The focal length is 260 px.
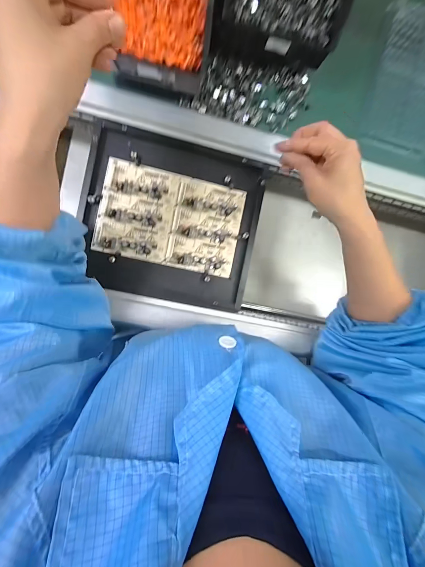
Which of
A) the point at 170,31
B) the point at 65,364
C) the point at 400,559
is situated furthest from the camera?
the point at 170,31

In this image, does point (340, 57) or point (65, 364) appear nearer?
point (65, 364)

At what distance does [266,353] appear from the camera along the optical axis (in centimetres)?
29.6

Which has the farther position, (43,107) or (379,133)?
(379,133)

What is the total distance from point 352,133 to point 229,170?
0.221 meters

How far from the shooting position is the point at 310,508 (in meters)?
0.165

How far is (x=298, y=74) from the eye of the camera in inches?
15.62

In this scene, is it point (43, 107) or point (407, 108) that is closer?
point (43, 107)

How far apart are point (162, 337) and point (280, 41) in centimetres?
41.1

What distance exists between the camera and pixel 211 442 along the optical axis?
19.0cm

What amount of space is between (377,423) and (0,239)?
386mm

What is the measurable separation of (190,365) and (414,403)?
0.755 ft

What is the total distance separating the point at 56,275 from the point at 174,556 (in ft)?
0.782

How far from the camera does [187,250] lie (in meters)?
0.397

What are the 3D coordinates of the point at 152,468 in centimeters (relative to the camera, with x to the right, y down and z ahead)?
(-4.2, 12.8, 17.9)

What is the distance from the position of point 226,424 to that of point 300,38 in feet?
1.520

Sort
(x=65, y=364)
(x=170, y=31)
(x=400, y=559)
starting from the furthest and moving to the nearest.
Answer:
(x=170, y=31) → (x=65, y=364) → (x=400, y=559)

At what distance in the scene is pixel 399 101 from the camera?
0.418 m

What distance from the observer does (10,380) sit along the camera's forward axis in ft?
0.683

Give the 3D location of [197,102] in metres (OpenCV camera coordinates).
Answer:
(-0.023, -0.269, 0.384)

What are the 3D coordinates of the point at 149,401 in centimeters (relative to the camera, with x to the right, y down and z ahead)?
(-5.6, 10.4, 22.9)

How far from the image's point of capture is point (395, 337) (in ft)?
0.986

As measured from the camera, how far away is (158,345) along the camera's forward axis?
0.933 ft
